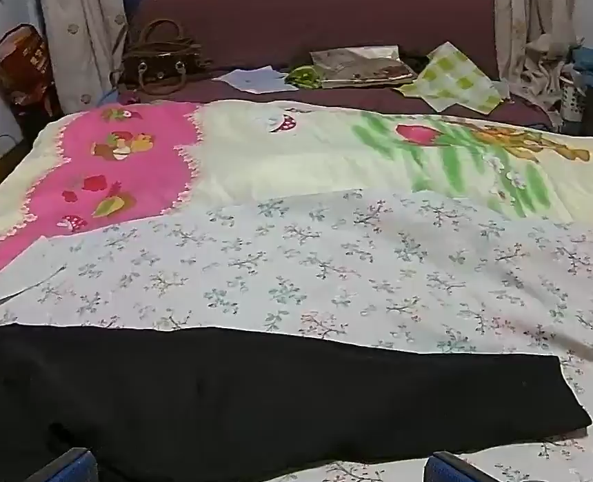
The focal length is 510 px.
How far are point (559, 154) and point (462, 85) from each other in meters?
0.961

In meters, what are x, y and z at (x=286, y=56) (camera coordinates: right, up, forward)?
(-0.033, 0.758, 1.996)

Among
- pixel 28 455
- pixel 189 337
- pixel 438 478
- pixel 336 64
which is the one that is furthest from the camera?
pixel 336 64

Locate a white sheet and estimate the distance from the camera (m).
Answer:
[400,273], 0.670 m

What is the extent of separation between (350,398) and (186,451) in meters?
0.169

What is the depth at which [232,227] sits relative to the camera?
2.421ft

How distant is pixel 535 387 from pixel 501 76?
5.940 ft

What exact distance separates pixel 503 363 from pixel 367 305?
0.179 meters

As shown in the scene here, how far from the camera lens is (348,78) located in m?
1.851

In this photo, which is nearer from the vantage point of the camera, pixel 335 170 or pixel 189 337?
pixel 189 337

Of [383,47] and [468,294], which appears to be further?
[383,47]

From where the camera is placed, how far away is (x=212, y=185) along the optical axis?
32.16 inches

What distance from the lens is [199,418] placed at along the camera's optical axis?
1.517ft

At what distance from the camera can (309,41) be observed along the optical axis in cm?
198.1

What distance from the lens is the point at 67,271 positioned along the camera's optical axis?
0.665 metres

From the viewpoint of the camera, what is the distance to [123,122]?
1.039 meters

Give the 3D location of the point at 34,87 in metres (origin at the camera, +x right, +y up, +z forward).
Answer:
(-1.077, 0.687, 1.895)

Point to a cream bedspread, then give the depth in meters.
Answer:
[282,156], 0.868 meters

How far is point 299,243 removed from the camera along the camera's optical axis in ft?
2.330
